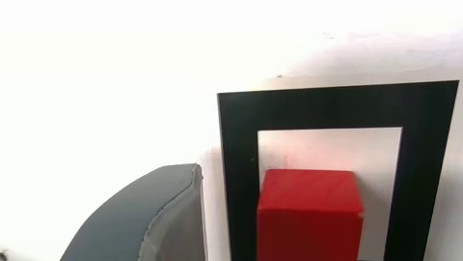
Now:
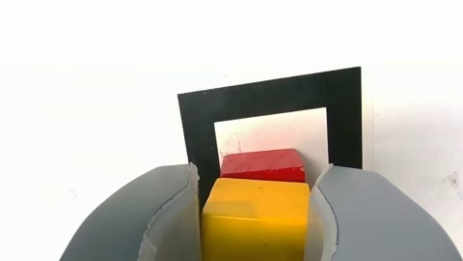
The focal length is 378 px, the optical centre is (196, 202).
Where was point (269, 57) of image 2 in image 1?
[338, 58]
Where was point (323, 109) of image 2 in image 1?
[398, 129]
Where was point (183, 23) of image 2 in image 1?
[232, 6]
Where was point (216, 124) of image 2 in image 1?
[260, 132]
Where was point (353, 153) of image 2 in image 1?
[427, 186]
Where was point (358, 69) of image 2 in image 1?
[455, 83]
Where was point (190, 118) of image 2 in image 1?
[230, 122]
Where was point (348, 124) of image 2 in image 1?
[427, 150]
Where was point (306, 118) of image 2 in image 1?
[373, 137]
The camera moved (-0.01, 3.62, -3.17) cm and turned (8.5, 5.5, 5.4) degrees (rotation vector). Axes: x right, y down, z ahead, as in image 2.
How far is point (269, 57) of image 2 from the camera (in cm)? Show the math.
In image 1: (338, 58)
Lens distortion: small
Without the rotation = (338, 58) rotated by (-8.5, -5.5, -5.4) degrees = (282, 112)
Parallax in y = 112 − 57 = 55 px
Pixels from centre = 112 − 202 = -90 px
Depth = (focal length × move down − pixels from centre × move ahead) / parallax = (378 × 3.62 − (-90) × (-3.17)) / 55 = (1368.36 − 285.3) / 55 = 1083.06 / 55 = 19.7 cm
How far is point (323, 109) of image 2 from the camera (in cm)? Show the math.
In image 1: (398, 129)
Lens distortion: small
Without the rotation = (398, 129) rotated by (-8.5, -5.5, -5.4) degrees = (345, 172)
Parallax in y = 172 − 109 = 63 px
Pixels from centre = 172 − 202 = -30 px
Depth = (focal length × move down − pixels from centre × move ahead) / parallax = (378 × 3.62 − (-30) × (-3.17)) / 63 = (1368.36 − 95.1) / 63 = 1273.26 / 63 = 20.2 cm
